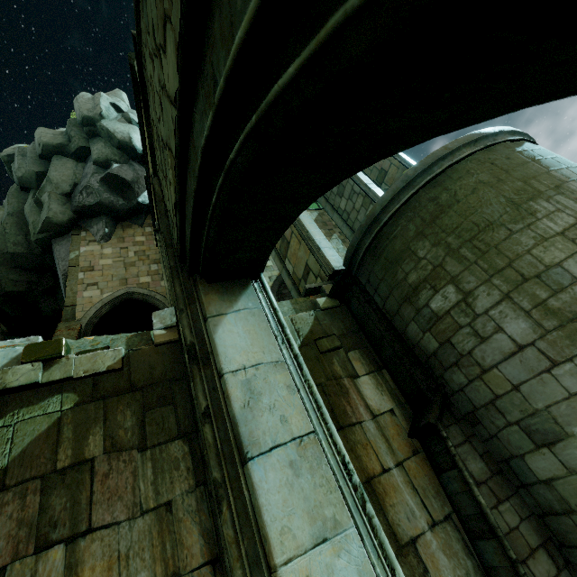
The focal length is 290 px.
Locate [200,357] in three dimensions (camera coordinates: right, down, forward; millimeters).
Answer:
(-667, 523, 2189)

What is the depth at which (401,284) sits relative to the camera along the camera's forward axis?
6199 millimetres

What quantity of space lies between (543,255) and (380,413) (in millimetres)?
3952

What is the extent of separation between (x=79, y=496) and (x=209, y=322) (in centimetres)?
405

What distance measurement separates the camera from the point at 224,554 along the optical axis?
1.82m

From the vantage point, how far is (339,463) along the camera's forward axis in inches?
73.8

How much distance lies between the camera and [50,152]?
16.9 m

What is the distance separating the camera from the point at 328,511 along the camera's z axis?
62.6 inches

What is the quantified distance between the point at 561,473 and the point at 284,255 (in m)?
8.94

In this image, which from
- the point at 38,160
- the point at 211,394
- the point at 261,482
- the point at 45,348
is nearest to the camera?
the point at 261,482

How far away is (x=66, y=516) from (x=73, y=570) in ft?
2.08

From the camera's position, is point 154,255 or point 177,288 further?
point 154,255

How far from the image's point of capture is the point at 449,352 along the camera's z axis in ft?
17.6

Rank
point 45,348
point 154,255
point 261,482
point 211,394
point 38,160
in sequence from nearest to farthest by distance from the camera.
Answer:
point 261,482, point 211,394, point 45,348, point 154,255, point 38,160

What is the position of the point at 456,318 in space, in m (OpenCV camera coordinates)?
(3.03, 0.54, 5.20)

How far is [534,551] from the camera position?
13.6 feet

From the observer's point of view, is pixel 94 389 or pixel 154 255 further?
pixel 154 255

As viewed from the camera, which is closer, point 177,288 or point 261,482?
point 261,482

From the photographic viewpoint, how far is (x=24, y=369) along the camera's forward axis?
495cm

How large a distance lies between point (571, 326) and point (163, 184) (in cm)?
570

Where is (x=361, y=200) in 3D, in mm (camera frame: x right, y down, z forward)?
(3247, -3932, 12906)

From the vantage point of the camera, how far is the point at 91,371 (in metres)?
5.21

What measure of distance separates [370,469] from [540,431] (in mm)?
2652
